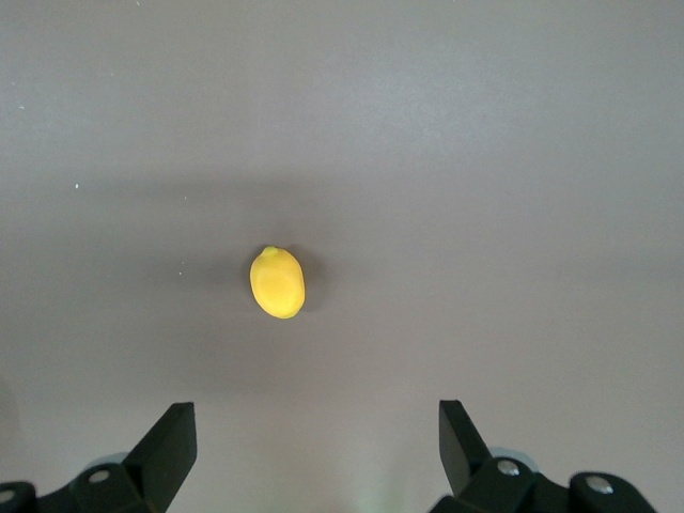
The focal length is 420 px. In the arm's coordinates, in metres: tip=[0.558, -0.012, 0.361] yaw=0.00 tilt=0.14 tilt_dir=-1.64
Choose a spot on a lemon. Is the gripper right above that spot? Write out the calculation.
Lemon: pixel (276, 277)
Spot straight below the gripper: (336, 230)
Gap right in the picture: about -0.069 m
Gap up in the picture: about -0.045 m
Picture right, in the arm's axes = (cos(yaw), sin(yaw)) = (cos(0.00), sin(0.00)) = (1.000, 0.000)
Picture up, in the arm's axes = (-sin(yaw), cos(yaw)) = (0.000, 1.000)
Move = gap right * picture right + gap up * picture up = -0.069 * (1.000, 0.000) + (-0.045) * (0.000, 1.000) = (-0.069, -0.045) m
New position = tip + move = (0.558, -0.012) + (-0.069, -0.045) = (0.489, -0.057) m
Length of the move = sqrt((-0.069)^2 + (-0.045)^2) = 0.082 m
Lined up (within 0.02 m)? 0.082 >= 0.02, so no
